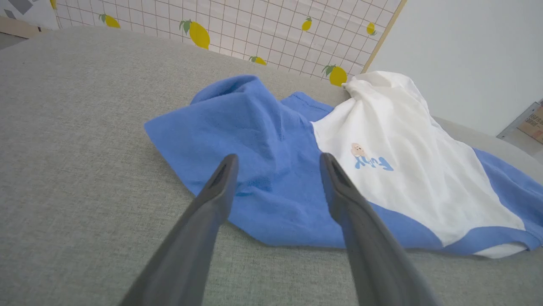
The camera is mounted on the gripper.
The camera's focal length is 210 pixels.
**Question:** What distance separates the lemon-patterned grid panel at column 237, row 29 from the camera? Use a full sentence.
**Answer:** Looking through the camera, the lemon-patterned grid panel at column 237, row 29 is about 786 millimetres away.

**Question:** distance camera the blue cloth at column 278, row 160
Use a full sentence.
**Answer:** The blue cloth at column 278, row 160 lies at roughly 168 millimetres from the camera.

**Question:** 400 millimetres — is the spot at pixel column 40, row 115 closer than that to the camera? (Y/N)
**Answer:** Y

**Question:** What depth does the camera see the spot at pixel column 501, row 183 at? Use a full sentence.
**Answer:** Seen from the camera, the spot at pixel column 501, row 183 lies at a depth of 252 millimetres.

**Question:** Could you tell me how far apart the spot at pixel column 382, row 210 and the lemon-patterned grid panel at column 237, row 29 really are? Use a full sentence.
**Answer:** Between the spot at pixel column 382, row 210 and the lemon-patterned grid panel at column 237, row 29, the distance is 825 millimetres.

**Question:** What distance separates the spot at pixel column 72, row 72 from the camera? Use a full sentence.
**Answer:** The spot at pixel column 72, row 72 lies at roughly 220 millimetres from the camera.

**Question:** distance camera the spot at pixel column 127, row 124
Use a full sentence.
**Answer:** From the lens, the spot at pixel column 127, row 124 is about 184 millimetres away.

**Question:** What's the distance from my viewpoint to the spot at pixel column 96, row 17? Use a full sentence.
**Answer:** Measured from the camera, the spot at pixel column 96, row 17 is 772 millimetres away.

